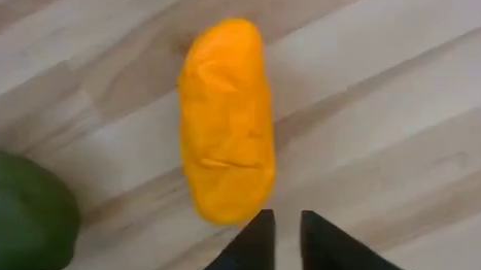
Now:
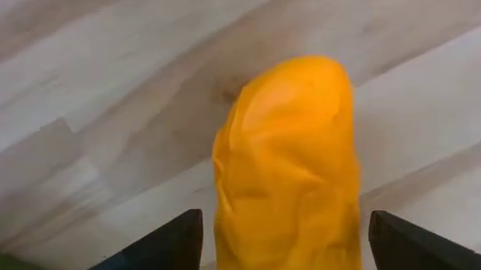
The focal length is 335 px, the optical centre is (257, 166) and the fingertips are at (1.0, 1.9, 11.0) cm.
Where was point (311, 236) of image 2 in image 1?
[236, 127]
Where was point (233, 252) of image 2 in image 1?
[189, 142]
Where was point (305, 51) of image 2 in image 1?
[234, 16]
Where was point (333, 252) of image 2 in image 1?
[251, 140]
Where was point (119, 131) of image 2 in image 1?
[107, 71]
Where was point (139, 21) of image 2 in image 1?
out of view
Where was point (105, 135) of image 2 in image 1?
[96, 74]
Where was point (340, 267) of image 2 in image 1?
[256, 151]
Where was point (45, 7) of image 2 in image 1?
out of view
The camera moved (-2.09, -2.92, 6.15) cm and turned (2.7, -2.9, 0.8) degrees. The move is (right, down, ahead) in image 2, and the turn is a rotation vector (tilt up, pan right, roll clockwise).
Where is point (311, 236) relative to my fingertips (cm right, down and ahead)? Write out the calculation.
Match in image 1: (236, 127)
Lens distortion: small
With the camera's turn undone = (236, 127) rotated by (-2.7, 2.9, -0.8) degrees = (253, 143)
Shift in y = 143 − 236 = -93 px
Pixels from centre = 143 − 166 = -23 px
Depth = (focal length × move down − pixels from centre × move ahead) / shift = (335 × (-2.92) − (-23) × 6.15) / (-93) = (-978.2 − (-141.45)) / (-93) = -836.75 / (-93) = 9.0 cm
Right of the camera = (x − centre x) × depth / focal length = (311 − 257) × 9.0 / 335 = 1.5 cm
Down from the camera = (y − centre y) × depth / focal length = (236 − 166) × 9.0 / 335 = 1.9 cm
Offset = (right, down, depth) − fingertips = (1.5, 1.9, 9.0) − (1.0, 1.9, 11.0) = (0.5, 0.0, -2.0) cm
Would the fingertips close on that exact spot? yes
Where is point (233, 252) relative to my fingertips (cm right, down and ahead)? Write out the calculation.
Match in image 1: (189, 142)
Lens distortion: small
With the camera's turn undone = (189, 142) rotated by (-2.7, 2.9, -0.8) degrees = (206, 159)
Shift in y = 159 − 252 = -93 px
Pixels from centre = 159 − 166 = -7 px
Depth = (focal length × move down − pixels from centre × move ahead) / shift = (335 × (-2.92) − (-7) × 6.15) / (-93) = (-978.2 − (-43.05)) / (-93) = -935.15 / (-93) = 10.1 cm
Right of the camera = (x − centre x) × depth / focal length = (233 − 257) × 10.1 / 335 = -0.7 cm
Down from the camera = (y − centre y) × depth / focal length = (252 − 166) × 10.1 / 335 = 2.6 cm
Offset = (right, down, depth) − fingertips = (-0.7, 2.6, 10.1) − (1.0, 1.9, 11.0) = (-1.7, 0.7, -0.9) cm
Would the fingertips close on that exact spot? yes
